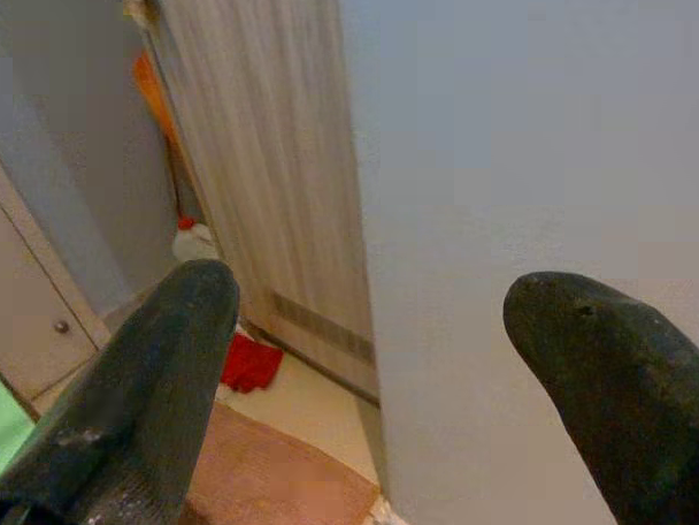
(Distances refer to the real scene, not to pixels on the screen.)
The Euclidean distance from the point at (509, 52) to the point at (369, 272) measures 0.219 m.
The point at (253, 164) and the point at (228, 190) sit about 0.112 m from each other.
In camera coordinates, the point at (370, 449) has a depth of 0.846 m.
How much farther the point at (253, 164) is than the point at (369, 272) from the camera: 0.282 m.
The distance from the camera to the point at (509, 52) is 0.218 m.
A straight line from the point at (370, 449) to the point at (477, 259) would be 0.638 m long.
